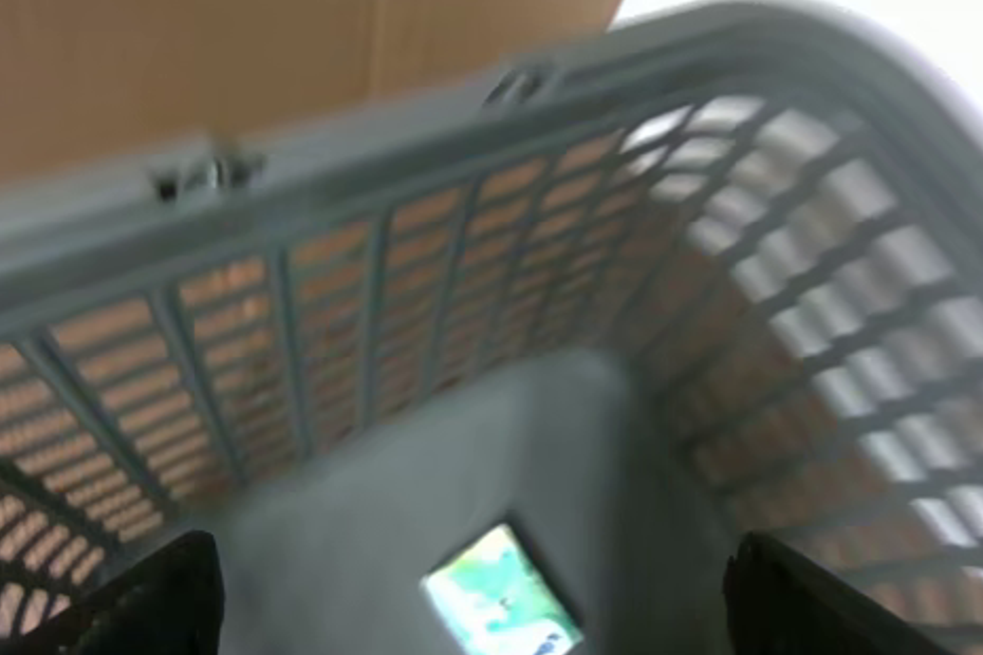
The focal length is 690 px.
- Give me the range from the camera to the green packet.
1: 15.0 inches
2: 8.6 inches
- 1
- The gripper should point straight at the green packet. How far must it move in each in-plane direction?
1: right: 0.7 inches, up: 9.2 inches
2: right: 0.7 inches, down: 9.2 inches
- 2
